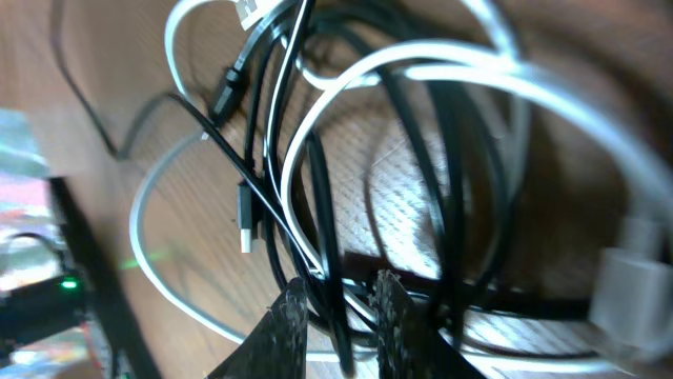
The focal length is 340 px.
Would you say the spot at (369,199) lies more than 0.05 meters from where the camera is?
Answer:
yes
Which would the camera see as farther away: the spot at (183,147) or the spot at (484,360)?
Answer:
the spot at (183,147)
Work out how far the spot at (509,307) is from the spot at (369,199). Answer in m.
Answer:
0.053 meters
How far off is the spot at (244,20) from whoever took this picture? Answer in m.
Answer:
0.148 meters
